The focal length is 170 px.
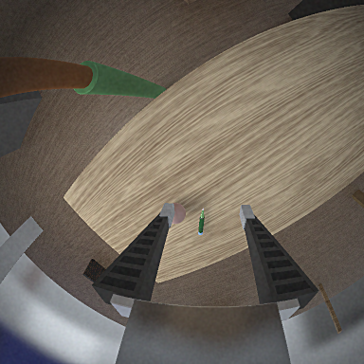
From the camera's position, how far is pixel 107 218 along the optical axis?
0.532m

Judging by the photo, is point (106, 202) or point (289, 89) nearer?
point (289, 89)

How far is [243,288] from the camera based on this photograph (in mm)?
1946

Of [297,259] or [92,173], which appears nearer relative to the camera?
[92,173]

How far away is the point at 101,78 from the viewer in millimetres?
350

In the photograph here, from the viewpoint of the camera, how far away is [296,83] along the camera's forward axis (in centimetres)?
29.6

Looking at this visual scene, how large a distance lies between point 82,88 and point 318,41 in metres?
0.615

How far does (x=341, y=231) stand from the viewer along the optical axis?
139.4 cm

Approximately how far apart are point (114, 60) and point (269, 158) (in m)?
1.280

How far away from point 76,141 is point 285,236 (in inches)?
86.68

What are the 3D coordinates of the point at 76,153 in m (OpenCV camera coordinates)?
(-0.971, -0.250, 1.359)

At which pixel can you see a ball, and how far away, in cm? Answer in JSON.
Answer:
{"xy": [178, 213], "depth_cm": 42.6}

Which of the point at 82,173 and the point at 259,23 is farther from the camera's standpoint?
the point at 259,23

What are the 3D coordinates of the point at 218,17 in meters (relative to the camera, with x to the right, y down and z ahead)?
(0.207, -1.141, 0.783)

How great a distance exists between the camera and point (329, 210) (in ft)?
4.241

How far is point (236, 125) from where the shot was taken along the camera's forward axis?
36.4 cm

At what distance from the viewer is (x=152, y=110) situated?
373mm

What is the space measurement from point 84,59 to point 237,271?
8.630ft

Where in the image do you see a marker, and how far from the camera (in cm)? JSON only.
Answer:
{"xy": [201, 223], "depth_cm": 47.5}
